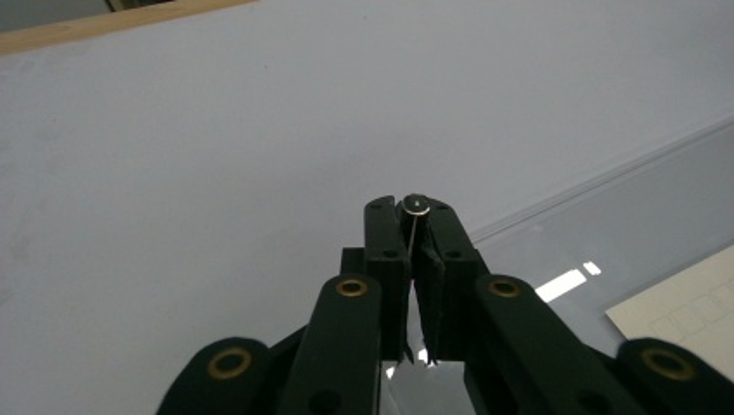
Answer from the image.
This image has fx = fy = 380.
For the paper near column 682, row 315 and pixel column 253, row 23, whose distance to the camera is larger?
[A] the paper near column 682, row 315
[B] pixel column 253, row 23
B
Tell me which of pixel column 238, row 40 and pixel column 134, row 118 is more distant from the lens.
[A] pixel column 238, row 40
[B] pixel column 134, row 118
A
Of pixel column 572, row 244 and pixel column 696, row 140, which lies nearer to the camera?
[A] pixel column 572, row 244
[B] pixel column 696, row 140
A
